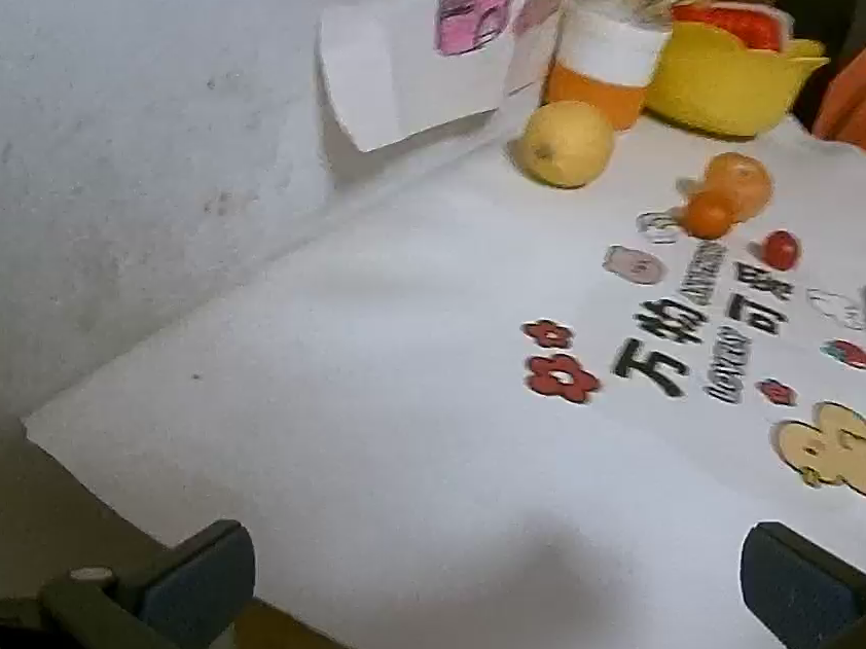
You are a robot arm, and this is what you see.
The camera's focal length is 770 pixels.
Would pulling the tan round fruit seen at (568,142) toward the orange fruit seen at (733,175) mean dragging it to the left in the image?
no
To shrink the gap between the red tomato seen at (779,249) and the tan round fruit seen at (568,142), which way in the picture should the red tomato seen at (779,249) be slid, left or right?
left
